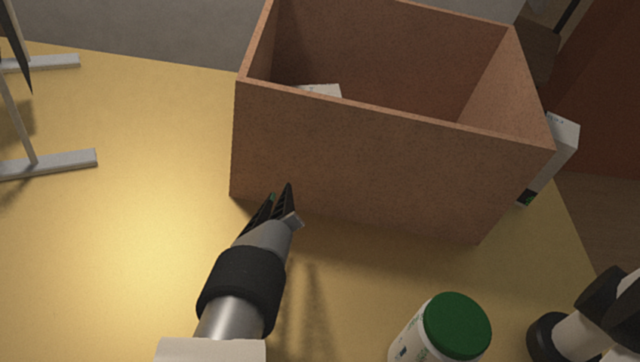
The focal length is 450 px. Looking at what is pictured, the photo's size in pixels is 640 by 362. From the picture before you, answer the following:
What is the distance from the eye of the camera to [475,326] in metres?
0.478

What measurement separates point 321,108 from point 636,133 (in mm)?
1764

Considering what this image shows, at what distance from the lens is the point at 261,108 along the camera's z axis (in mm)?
560

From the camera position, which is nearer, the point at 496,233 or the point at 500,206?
the point at 500,206

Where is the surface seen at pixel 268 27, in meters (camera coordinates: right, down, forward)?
(-0.076, -0.226, 0.670)

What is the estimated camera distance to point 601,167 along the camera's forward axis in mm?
1944

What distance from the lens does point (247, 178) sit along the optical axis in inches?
25.97

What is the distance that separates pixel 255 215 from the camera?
0.560 metres

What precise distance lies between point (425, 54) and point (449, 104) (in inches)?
4.88

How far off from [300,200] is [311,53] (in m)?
0.299

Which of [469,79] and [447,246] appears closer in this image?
[447,246]

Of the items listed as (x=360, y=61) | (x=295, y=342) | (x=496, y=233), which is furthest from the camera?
(x=360, y=61)

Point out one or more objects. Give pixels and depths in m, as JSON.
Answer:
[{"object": "jar", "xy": [444, 332], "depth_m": 0.467}]

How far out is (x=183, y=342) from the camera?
338 millimetres

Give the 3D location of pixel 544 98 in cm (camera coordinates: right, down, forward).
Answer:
(87.2, -32.1, 176.6)

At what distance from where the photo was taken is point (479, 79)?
831mm

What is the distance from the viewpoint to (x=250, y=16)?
108.5 cm

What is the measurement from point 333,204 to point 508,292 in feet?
0.956
